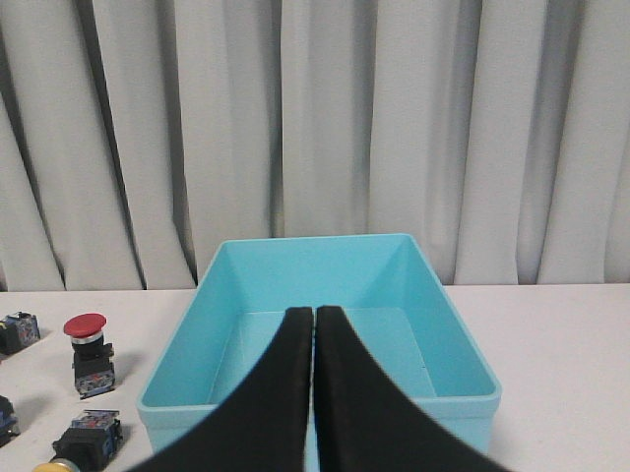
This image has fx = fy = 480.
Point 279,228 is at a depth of 676 mm.
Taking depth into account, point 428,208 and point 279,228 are 205 mm apart.
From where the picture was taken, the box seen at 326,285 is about 609 mm away.
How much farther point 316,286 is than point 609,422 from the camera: 183 mm.
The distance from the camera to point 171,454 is 58 mm.
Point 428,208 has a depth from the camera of 642 mm.
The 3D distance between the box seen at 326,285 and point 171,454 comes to 554 mm.
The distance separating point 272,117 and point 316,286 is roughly 222 mm.
